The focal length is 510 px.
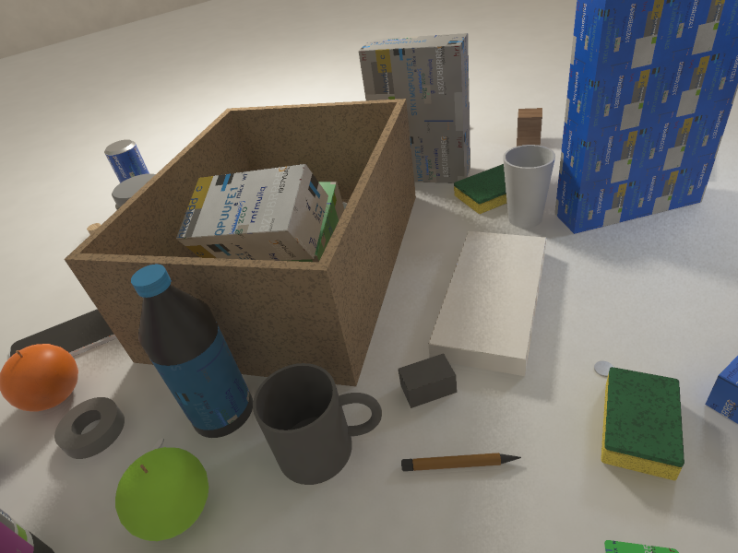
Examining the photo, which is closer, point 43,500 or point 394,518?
point 394,518

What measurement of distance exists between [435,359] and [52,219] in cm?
84.9

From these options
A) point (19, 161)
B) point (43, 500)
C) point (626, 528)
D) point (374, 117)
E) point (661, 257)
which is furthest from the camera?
point (19, 161)

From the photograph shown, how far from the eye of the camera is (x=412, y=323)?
0.630 meters

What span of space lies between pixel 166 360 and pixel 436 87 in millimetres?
562

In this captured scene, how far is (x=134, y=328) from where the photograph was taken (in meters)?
0.598

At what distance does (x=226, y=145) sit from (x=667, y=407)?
698 millimetres

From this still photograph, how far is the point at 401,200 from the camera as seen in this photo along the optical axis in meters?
0.753

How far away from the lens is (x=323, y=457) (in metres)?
0.464

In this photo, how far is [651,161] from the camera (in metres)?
0.670

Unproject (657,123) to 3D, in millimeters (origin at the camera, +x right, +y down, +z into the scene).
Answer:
(362, -192, 636)

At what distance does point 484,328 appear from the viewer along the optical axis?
22.43 inches

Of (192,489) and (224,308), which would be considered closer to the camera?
(192,489)

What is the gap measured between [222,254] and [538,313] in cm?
39.2

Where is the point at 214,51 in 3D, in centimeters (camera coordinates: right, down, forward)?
(-55.6, -81.1, 182.0)

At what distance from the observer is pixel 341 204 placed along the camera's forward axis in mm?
713

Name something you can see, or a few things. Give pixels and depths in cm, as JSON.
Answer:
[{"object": "pen", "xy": [456, 462], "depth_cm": 47.1}, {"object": "sponge", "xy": [643, 423], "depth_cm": 45.3}, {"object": "block", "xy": [427, 380], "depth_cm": 52.3}]

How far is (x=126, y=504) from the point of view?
42.7 cm
